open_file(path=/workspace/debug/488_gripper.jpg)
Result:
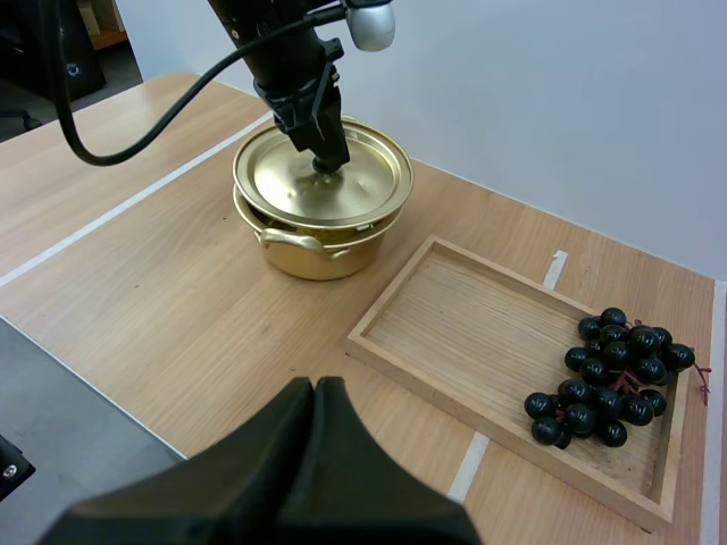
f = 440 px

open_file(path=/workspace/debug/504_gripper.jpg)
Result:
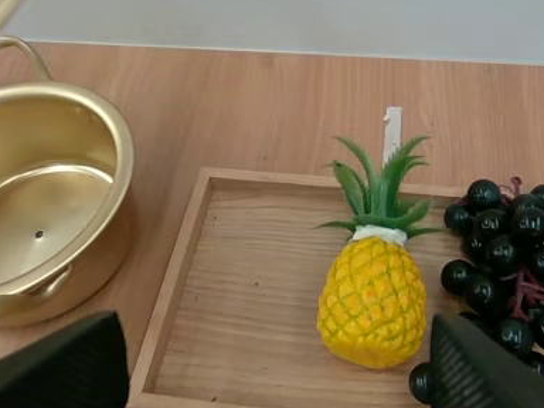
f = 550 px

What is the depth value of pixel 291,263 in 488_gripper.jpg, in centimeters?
42
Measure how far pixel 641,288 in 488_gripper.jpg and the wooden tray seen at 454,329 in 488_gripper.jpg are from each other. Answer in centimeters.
22
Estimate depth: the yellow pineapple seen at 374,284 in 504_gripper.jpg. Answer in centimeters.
27
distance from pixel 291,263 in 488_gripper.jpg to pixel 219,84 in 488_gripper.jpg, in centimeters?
44
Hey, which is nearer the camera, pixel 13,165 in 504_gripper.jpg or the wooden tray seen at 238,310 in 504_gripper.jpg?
wooden tray seen at 238,310 in 504_gripper.jpg
